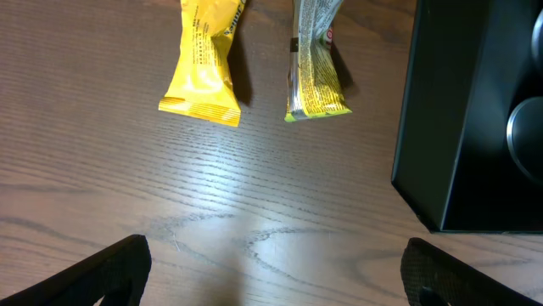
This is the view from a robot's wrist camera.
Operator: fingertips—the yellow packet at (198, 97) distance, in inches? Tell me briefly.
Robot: Straight-line range from the fingertips to the yellow packet at (198, 97): 5.9 inches.
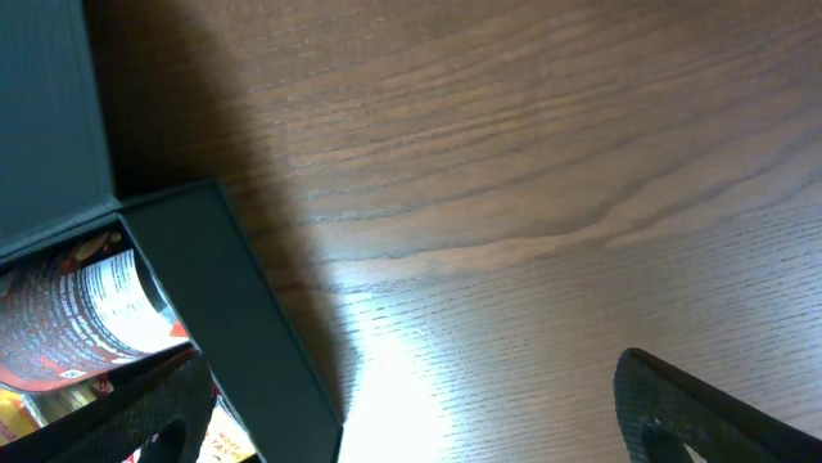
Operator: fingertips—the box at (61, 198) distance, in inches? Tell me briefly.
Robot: Straight-line range from the fingertips to the box at (61, 198): 6.3 inches.
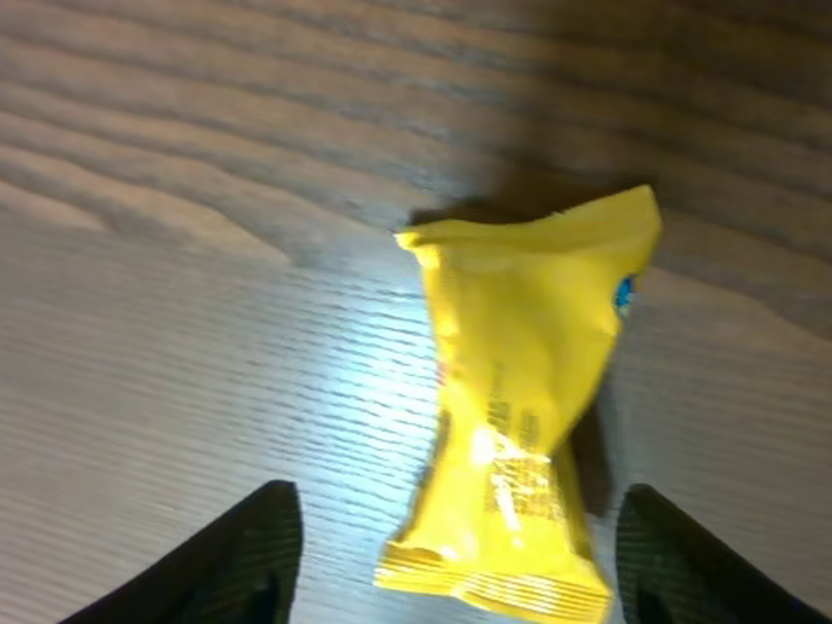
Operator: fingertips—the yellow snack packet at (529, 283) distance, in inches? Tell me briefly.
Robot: Straight-line range from the fingertips to the yellow snack packet at (529, 283): 2.0 inches.
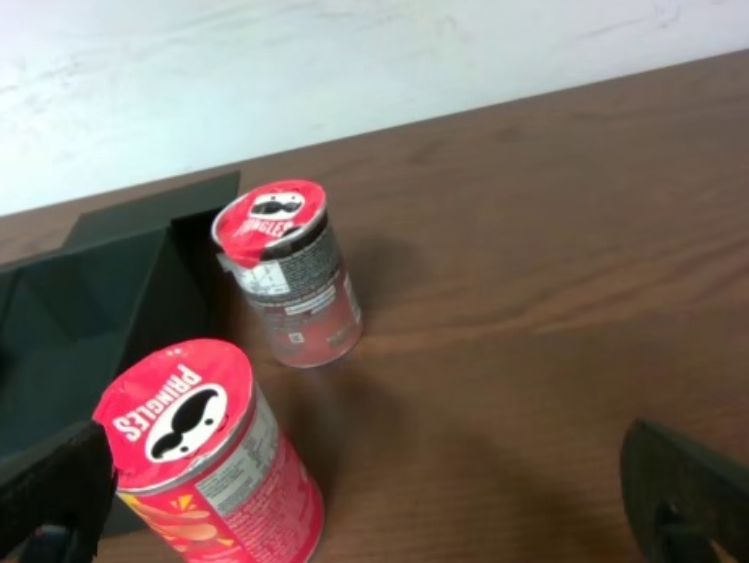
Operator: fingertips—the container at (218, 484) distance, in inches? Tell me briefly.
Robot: Straight-line range from the fingertips to the container at (218, 484): 4.5 inches.
